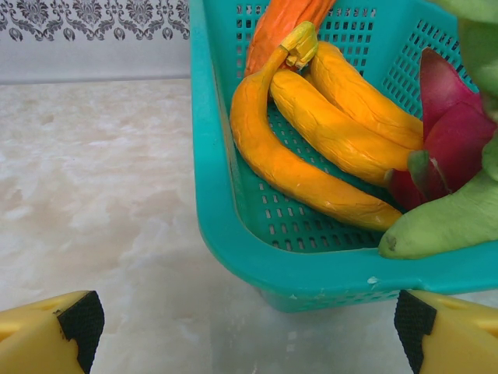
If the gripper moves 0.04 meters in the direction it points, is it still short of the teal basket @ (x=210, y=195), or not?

no

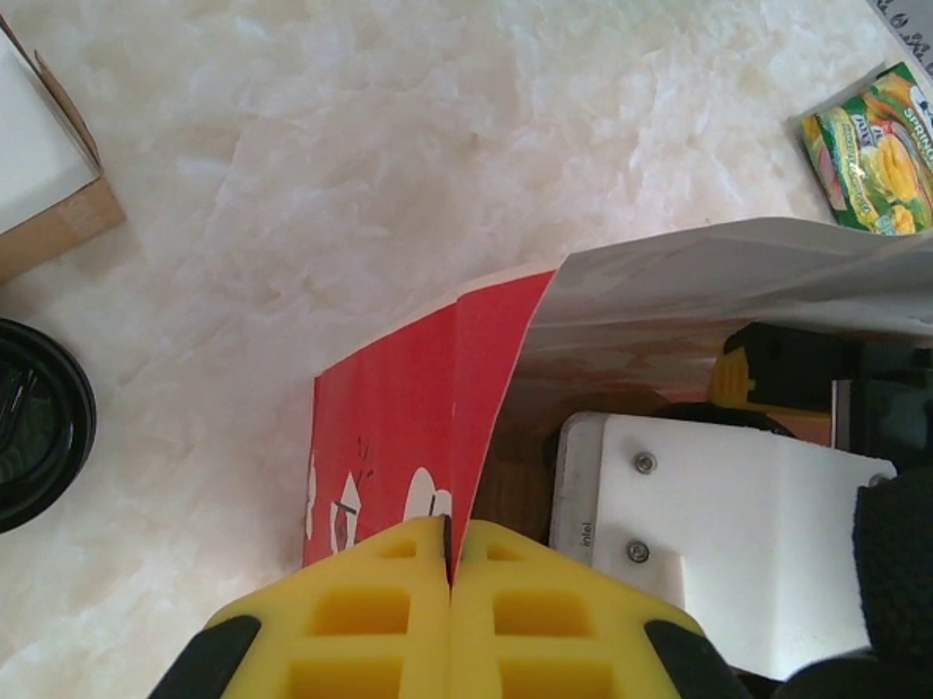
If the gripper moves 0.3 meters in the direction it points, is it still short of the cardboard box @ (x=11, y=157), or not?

no

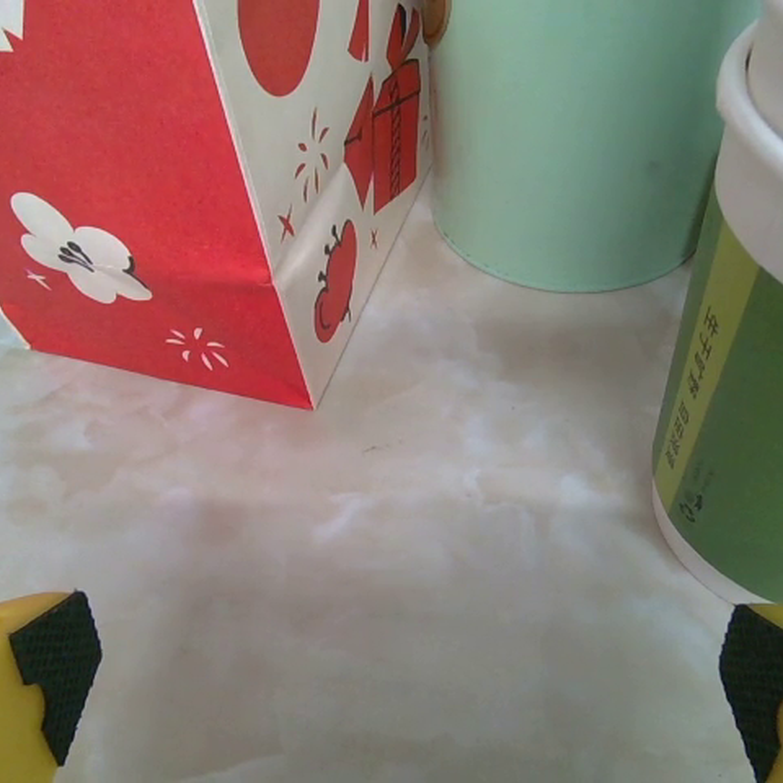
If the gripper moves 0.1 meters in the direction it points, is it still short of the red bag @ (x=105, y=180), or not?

no

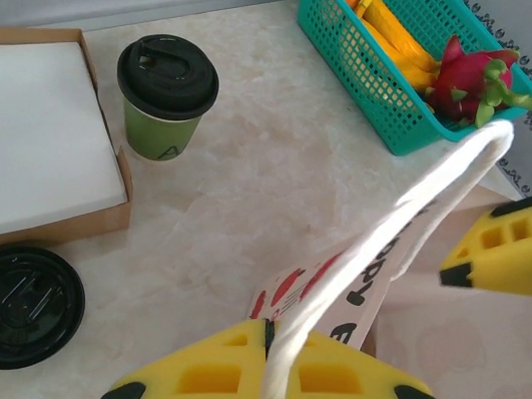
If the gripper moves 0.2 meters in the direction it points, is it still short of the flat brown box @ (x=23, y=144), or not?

yes

